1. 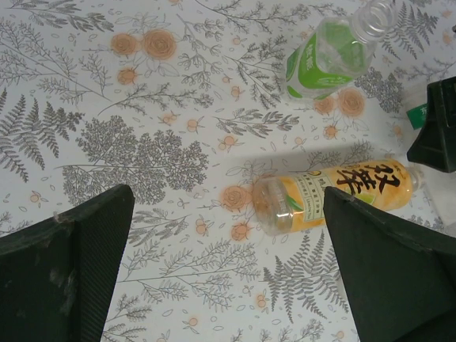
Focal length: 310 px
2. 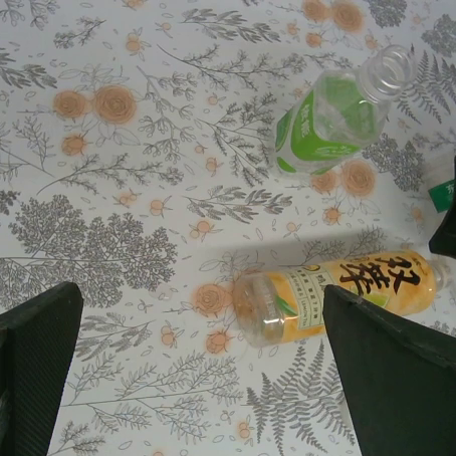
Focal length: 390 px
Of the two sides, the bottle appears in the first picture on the right.
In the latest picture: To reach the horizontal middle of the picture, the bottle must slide left.
